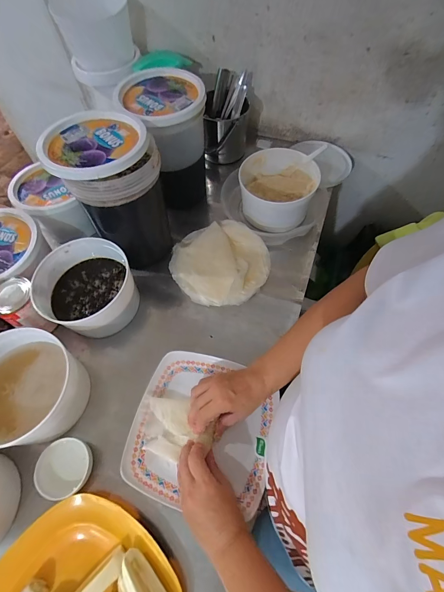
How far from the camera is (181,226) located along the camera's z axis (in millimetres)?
725

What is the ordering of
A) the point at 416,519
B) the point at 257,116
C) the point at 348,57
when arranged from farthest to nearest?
the point at 257,116 > the point at 348,57 > the point at 416,519

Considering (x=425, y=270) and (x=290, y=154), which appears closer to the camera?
(x=425, y=270)

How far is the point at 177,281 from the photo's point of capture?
24.66 inches

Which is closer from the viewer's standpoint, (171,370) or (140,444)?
(140,444)

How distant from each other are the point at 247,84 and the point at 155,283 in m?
0.607

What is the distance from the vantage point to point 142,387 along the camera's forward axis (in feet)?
1.759

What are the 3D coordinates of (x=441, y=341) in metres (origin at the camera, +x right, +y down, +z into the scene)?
(0.156, 0.033, 0.209)

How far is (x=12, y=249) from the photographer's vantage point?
0.562 meters

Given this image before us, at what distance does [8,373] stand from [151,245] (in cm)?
37.0

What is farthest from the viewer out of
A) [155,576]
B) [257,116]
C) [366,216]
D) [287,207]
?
[366,216]

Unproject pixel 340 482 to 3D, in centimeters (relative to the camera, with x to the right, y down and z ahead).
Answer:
(8.1, 12.8, 20.2)

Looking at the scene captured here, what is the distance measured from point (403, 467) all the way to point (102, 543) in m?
0.422

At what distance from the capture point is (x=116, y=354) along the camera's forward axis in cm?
56.6

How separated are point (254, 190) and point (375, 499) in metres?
0.643

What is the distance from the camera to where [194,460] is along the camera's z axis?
403 millimetres

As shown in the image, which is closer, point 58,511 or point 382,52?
point 58,511

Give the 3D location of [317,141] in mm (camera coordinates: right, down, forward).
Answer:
(286, -462, 878)

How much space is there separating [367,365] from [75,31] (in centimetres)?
95.1

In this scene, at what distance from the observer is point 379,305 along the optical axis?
0.260 meters

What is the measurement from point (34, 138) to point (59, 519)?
1635 millimetres

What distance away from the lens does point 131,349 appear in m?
0.570

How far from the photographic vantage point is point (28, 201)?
1.998 feet
